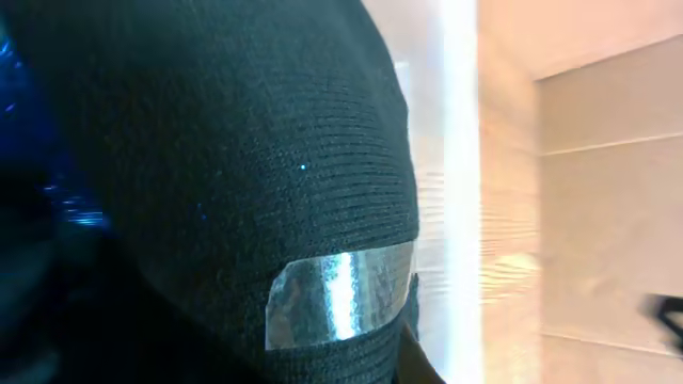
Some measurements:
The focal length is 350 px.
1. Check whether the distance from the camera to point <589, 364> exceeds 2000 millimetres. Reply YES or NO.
NO
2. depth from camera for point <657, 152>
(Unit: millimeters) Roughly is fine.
632 millimetres
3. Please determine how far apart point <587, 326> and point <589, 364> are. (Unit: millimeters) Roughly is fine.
73 millimetres
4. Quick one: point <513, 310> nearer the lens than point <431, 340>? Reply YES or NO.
NO
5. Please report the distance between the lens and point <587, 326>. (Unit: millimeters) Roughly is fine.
693 millimetres
